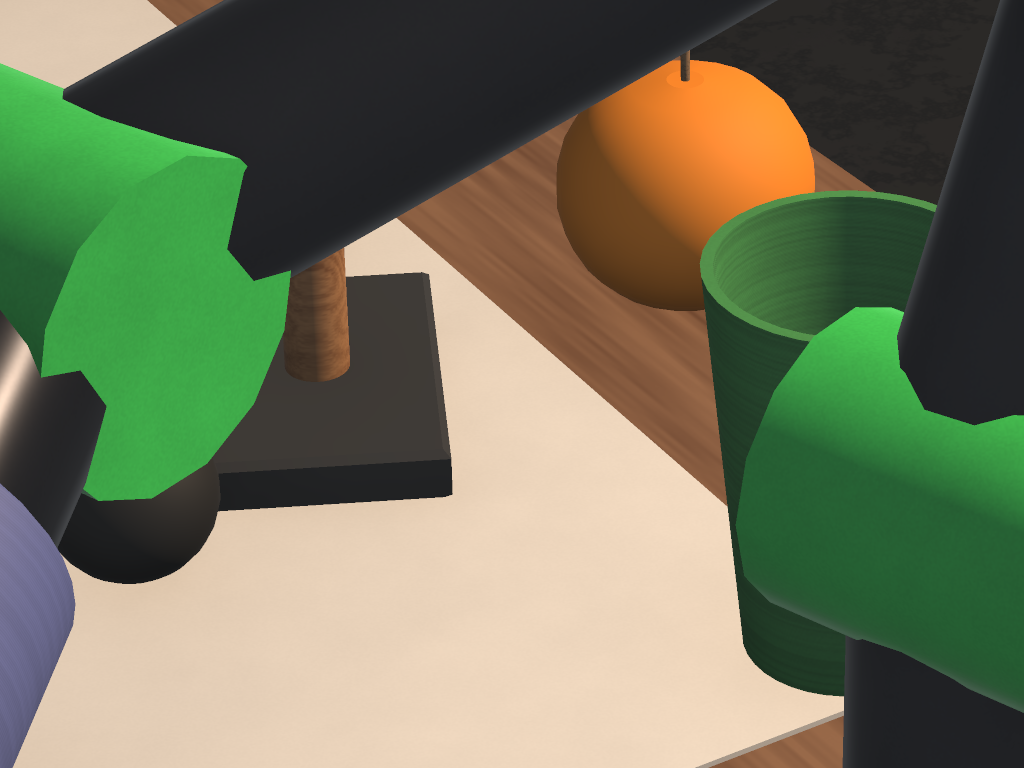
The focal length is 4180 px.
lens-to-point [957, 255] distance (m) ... 0.819
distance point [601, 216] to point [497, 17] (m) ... 0.378
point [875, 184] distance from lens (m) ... 2.737
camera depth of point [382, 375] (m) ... 1.106
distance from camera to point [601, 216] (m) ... 1.130
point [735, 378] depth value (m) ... 0.965
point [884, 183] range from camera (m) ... 2.738
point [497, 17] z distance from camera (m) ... 0.753
